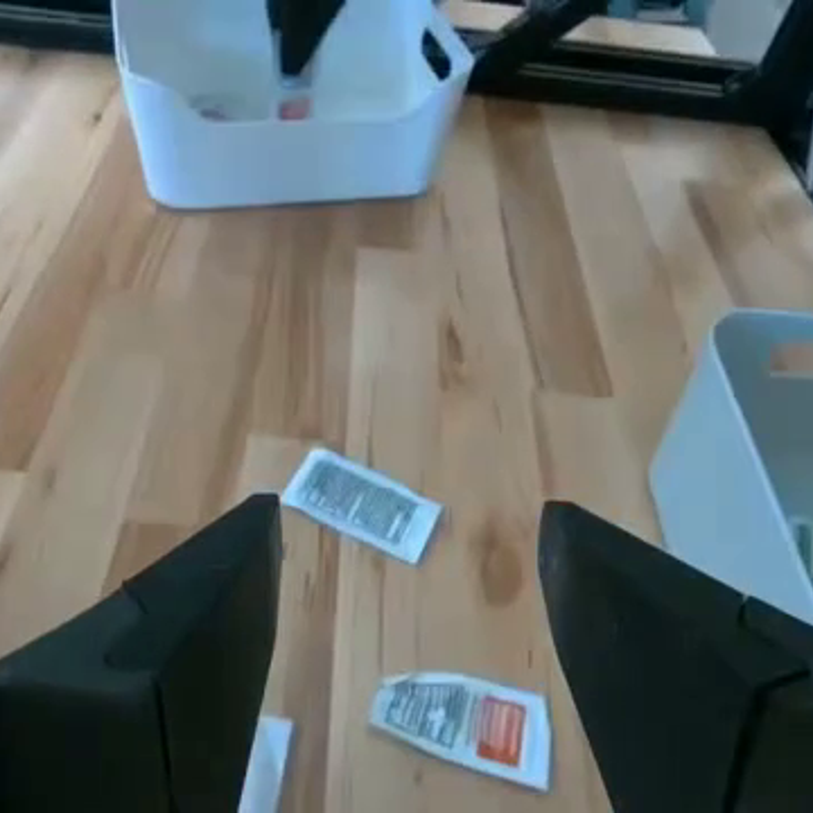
[request] Tell me the width of the barcode @ (427, 710) in the real world.
[reply] 19 mm
[request] Can you estimate how long the barcode @ (427, 710) is?
[reply] 27 mm
[request] Width of the white packet @ (473, 721) please.
[reply] 29 mm
[request] Give me a length estimate for the white packet @ (473, 721).
[reply] 62 mm
